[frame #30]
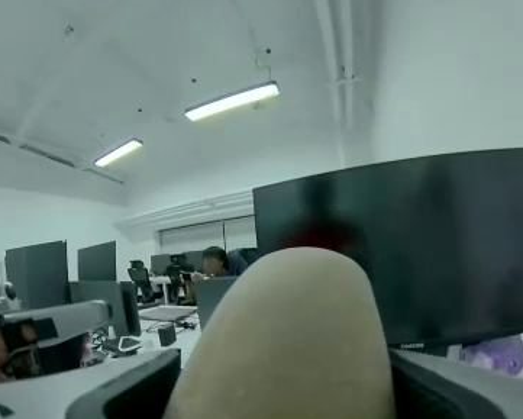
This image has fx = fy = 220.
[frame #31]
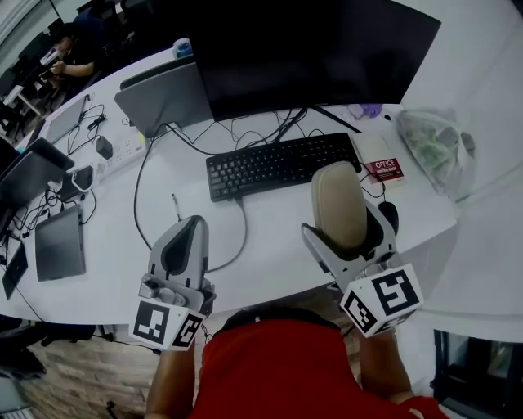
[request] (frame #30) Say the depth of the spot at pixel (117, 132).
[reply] The z-distance from the camera to the spot at pixel (117, 132) is 3.51 m.
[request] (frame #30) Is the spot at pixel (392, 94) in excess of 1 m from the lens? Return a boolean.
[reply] true
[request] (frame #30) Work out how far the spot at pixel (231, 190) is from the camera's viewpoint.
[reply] The spot at pixel (231, 190) is at a depth of 3.78 m.
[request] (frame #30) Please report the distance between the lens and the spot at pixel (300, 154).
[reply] Looking through the camera, the spot at pixel (300, 154) is about 3.42 m away.
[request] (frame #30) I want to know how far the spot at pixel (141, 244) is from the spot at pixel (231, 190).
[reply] The vector from the spot at pixel (141, 244) to the spot at pixel (231, 190) has a length of 2.79 m.
